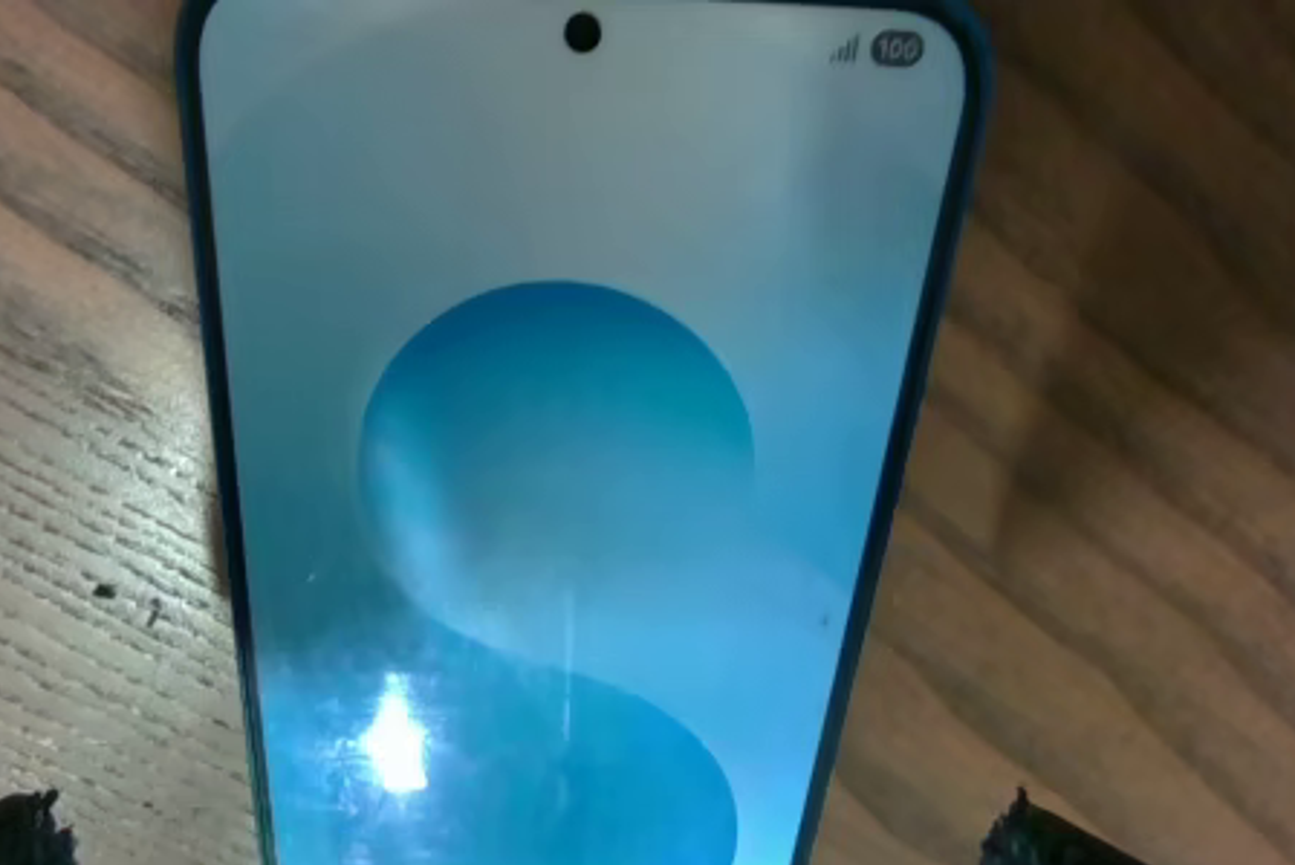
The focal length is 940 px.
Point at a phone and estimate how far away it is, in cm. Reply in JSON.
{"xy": [576, 221], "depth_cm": 9.3}
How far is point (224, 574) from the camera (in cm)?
12.1
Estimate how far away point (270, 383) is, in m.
0.101
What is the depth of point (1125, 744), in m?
0.132
